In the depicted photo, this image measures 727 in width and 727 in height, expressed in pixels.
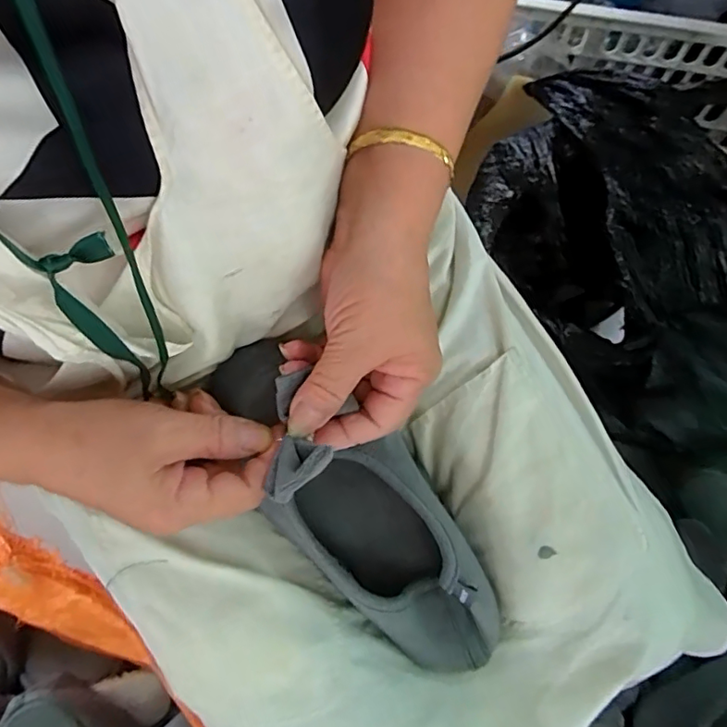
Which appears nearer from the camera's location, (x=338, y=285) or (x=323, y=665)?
(x=338, y=285)

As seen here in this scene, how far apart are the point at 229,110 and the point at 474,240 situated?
0.748ft

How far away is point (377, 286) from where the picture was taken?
269 mm

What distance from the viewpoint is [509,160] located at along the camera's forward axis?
0.578m

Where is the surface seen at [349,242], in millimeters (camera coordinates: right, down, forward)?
(-7, -63, 281)

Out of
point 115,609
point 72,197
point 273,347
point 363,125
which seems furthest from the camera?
point 115,609

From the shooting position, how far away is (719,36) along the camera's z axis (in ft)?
2.093

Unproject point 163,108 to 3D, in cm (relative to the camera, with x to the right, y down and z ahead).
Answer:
(-6.6, -8.5, 17.9)

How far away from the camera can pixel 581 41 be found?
70.1 centimetres

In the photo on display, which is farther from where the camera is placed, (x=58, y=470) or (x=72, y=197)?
(x=58, y=470)

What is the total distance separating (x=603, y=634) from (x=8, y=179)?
371 millimetres

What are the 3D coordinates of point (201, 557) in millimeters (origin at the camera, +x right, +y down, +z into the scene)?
(-97, 116, 324)

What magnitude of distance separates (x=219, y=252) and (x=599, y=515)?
0.872 feet

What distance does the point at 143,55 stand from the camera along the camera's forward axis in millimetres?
163

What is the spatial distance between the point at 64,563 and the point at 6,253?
15.69 inches

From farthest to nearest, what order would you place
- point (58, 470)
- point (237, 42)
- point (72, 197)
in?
point (58, 470) > point (72, 197) > point (237, 42)

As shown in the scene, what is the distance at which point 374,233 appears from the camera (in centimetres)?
27.2

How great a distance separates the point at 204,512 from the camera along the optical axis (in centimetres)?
27.5

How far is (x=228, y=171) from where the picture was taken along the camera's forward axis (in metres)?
0.211

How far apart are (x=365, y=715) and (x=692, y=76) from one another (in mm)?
820

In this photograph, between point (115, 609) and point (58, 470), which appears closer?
point (58, 470)

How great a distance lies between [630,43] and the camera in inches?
27.76

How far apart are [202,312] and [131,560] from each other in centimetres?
16.9
